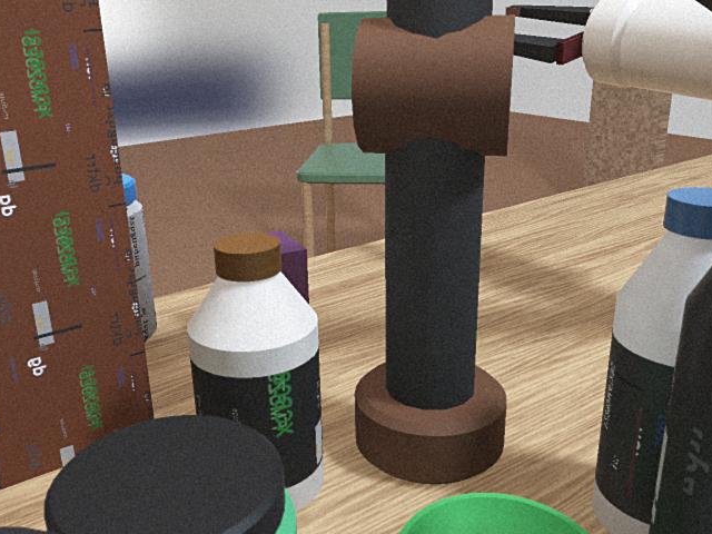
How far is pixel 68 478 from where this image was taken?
21.6 centimetres

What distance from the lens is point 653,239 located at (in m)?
0.712

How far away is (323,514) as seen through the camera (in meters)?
0.341

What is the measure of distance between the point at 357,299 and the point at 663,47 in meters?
0.284

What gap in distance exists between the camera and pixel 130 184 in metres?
0.479

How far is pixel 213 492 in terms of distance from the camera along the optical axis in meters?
0.210

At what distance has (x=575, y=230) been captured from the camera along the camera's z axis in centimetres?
74.2

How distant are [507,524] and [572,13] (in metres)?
0.449

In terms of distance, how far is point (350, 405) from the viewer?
43.2 cm

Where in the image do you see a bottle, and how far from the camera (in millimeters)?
[260,357], 309 millimeters

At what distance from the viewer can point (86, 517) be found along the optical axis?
200mm

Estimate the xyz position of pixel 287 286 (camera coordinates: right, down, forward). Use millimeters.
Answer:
(-31, 9, 326)

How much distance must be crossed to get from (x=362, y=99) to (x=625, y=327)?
0.145 meters

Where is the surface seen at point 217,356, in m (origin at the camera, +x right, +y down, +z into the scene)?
(-0.060, 0.039, 0.310)
